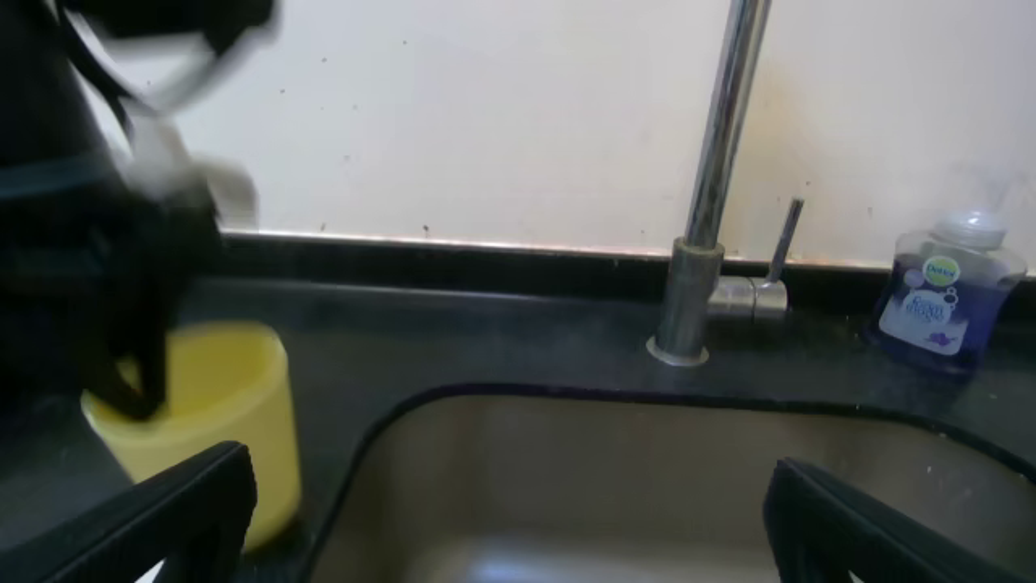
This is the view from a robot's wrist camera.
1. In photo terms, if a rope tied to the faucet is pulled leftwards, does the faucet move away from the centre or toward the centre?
toward the centre
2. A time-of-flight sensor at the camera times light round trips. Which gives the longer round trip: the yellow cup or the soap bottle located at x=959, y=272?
the soap bottle
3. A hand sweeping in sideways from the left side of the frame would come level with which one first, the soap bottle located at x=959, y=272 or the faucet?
the faucet
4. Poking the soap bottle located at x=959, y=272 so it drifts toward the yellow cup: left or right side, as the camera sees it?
right
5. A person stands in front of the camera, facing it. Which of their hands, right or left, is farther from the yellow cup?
left
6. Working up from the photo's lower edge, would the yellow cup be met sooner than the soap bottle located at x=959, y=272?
yes
